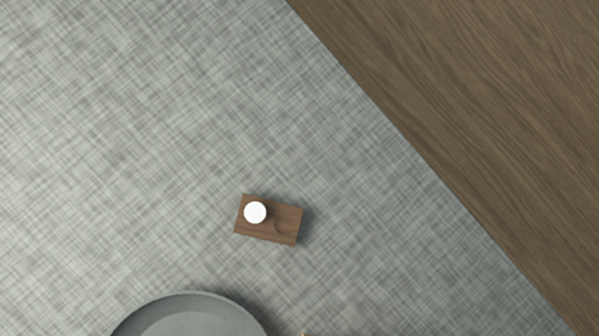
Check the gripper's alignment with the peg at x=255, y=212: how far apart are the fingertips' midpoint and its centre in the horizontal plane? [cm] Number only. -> 7
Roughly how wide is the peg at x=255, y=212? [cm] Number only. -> 2
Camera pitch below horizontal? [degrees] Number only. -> 82
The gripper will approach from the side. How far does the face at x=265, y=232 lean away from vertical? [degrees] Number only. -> 90
